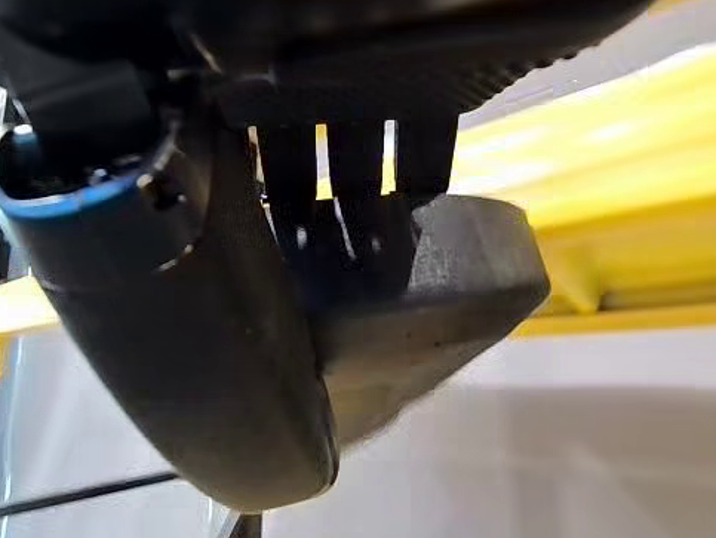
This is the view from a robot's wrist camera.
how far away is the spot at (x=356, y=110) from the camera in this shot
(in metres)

0.063

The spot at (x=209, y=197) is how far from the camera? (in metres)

0.056

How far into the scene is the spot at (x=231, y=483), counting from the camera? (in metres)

0.077

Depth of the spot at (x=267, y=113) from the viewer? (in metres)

0.060

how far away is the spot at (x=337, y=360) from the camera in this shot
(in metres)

0.083

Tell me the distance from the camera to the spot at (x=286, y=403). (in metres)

0.070

